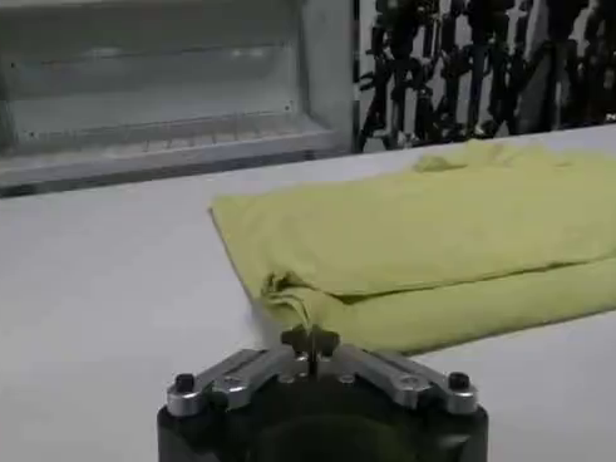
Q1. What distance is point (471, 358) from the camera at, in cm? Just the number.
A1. 24.1

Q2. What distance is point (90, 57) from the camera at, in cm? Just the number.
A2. 117.5

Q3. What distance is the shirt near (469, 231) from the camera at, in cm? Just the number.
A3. 37.5

